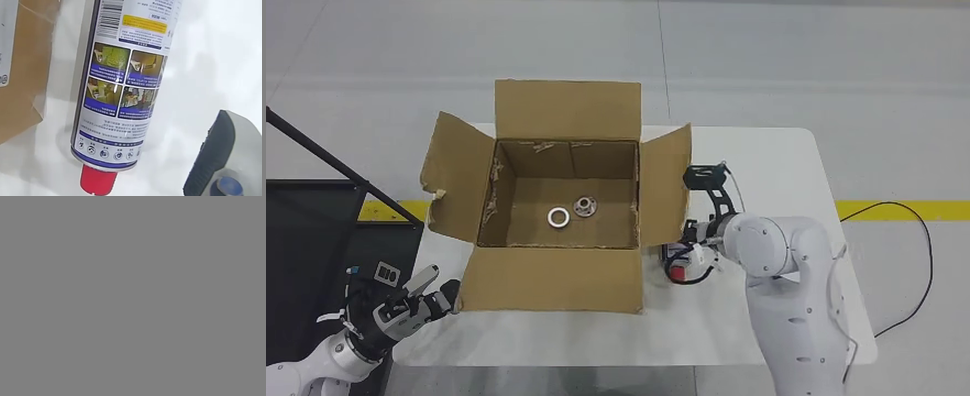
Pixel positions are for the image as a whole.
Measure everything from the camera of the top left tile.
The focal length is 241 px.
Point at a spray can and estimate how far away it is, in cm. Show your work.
Pixel: (128, 59)
Edges: (84, 63), (161, 79)
Size in pixels = √((161 − 84)² + (79 − 63)²) = 79 px
True size ≈ 6.0 cm
Depth = focal length × true size / size in pixels = 241 × 6.0 / 79 = 18.3 cm
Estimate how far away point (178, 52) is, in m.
0.218
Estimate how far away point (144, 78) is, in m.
0.173
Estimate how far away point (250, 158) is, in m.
0.079
